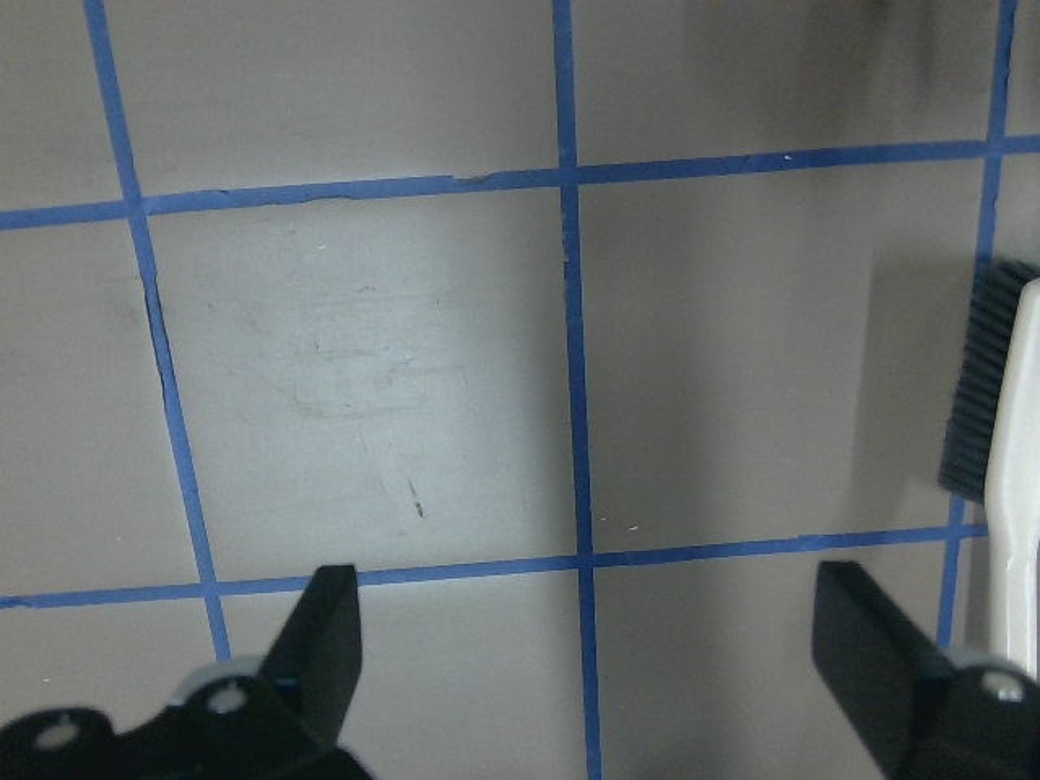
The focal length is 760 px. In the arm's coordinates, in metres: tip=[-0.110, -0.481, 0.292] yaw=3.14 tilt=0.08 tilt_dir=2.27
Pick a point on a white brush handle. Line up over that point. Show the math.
White brush handle: at (1013, 472)
Spot straight below the gripper: (539, 323)
Offset right in the image ≈ 0.263 m
Offset up in the image ≈ -0.083 m
Image right, in the arm's axes = (cos(yaw), sin(yaw)) = (cos(3.14), sin(3.14)) = (-1.000, 0.002)
Image up, in the arm's axes = (-sin(yaw), cos(yaw)) = (-0.002, -1.000)
Move = offset right × image right + offset up × image up = 0.263 × (-1.000, 0.002) + (-0.083) × (-0.002, -1.000) = (-0.263, 0.084) m
Goal = tip + move = (-0.110, -0.481) + (-0.263, 0.084) = (-0.373, -0.397) m
Distance to move = √((-0.263)² + 0.084²) = 0.276 m
Lined up already (within 0.02 m)? 0.276 ≥ 0.02, so no
